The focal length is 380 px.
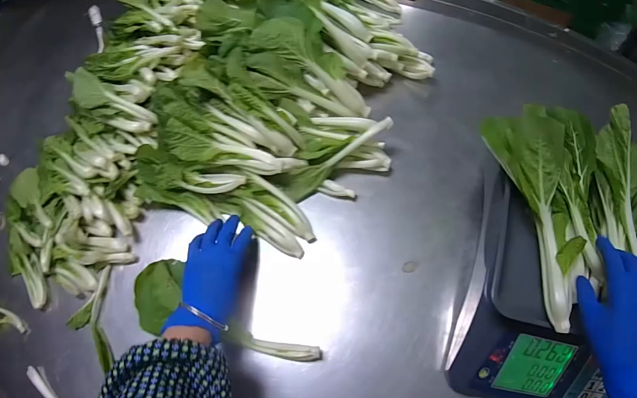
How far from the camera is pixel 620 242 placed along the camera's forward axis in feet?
1.041

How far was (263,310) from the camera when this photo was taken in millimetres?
519

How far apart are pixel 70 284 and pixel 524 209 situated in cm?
65.4

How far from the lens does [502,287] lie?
1.143 ft

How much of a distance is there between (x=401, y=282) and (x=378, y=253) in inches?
1.99

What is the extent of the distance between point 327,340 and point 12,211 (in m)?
0.613

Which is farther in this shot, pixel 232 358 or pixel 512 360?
pixel 232 358

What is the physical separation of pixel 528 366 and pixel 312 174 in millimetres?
390

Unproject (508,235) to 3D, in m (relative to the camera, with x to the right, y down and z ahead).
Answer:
(0.208, 0.035, 0.371)

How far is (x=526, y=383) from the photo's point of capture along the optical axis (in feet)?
1.225

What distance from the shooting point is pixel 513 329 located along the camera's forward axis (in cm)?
36.3

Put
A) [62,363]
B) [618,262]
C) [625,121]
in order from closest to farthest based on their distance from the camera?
[618,262]
[625,121]
[62,363]

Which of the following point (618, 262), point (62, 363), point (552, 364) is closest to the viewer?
point (618, 262)

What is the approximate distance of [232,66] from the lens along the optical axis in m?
0.496

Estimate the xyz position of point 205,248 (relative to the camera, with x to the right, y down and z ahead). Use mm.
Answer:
(-137, 59, 440)

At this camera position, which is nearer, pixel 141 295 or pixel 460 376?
pixel 460 376

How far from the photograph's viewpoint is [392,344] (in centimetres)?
45.4

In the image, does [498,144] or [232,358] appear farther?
[232,358]

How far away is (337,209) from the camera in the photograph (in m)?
0.539

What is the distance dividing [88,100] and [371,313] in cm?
55.8

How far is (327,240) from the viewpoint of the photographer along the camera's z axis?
52.3cm

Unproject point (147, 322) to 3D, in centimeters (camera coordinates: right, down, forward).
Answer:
(-24.3, 17.0, 46.9)

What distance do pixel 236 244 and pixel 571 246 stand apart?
0.384 m
